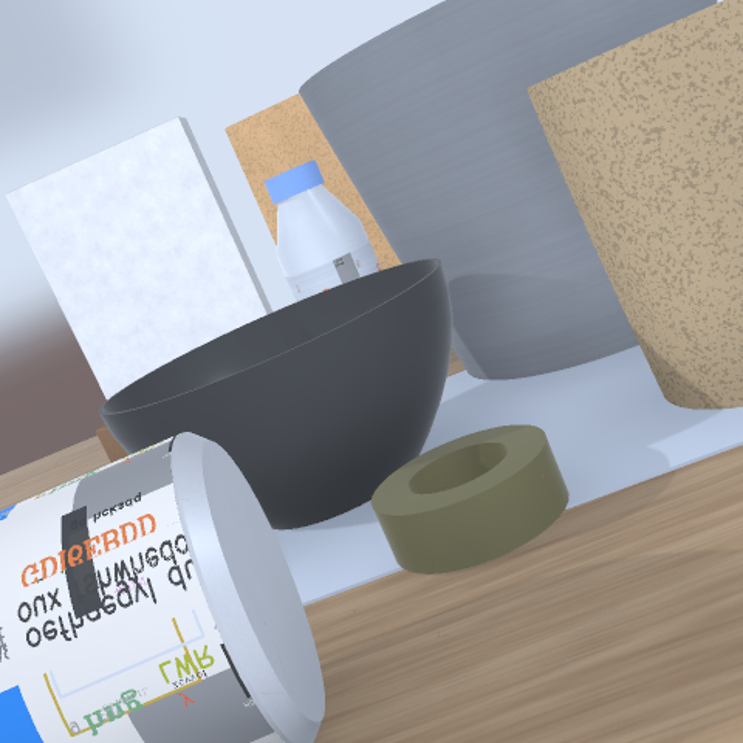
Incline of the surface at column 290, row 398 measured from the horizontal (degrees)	76°
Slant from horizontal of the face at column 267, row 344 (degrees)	78°
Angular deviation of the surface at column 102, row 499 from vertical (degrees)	68°
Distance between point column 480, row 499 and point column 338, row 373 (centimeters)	7.1 cm
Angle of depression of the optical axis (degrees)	11°
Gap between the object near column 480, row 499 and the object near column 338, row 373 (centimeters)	2.0 cm
